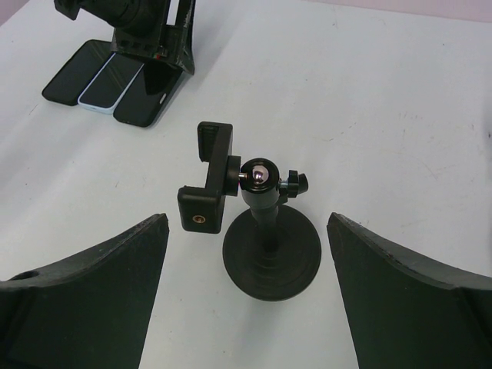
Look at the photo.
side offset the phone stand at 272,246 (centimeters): right: 2.6
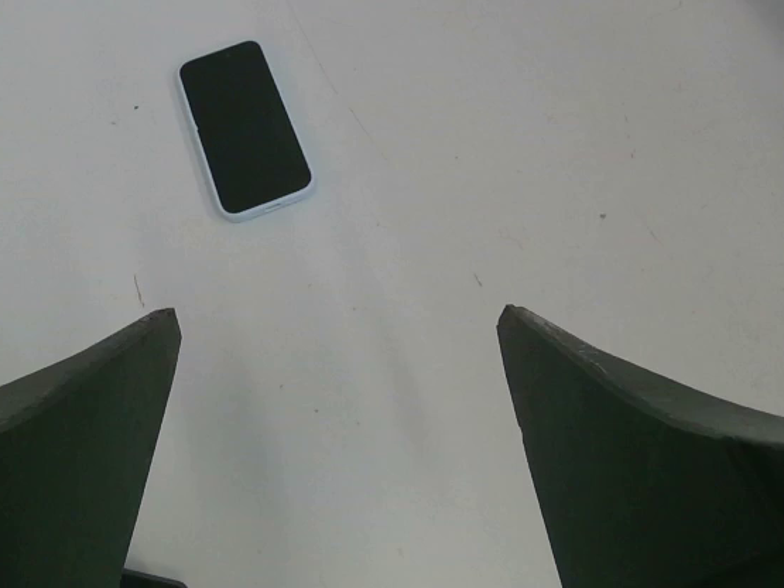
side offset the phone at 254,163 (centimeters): left: 6.6
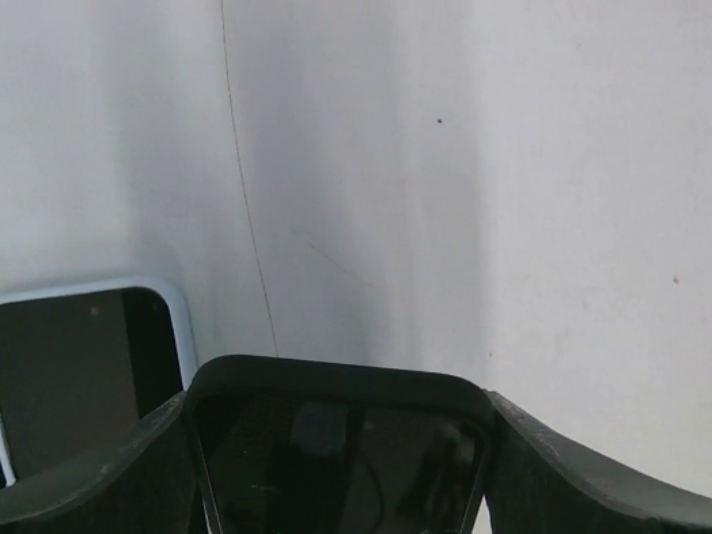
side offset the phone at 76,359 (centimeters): left: 9.4
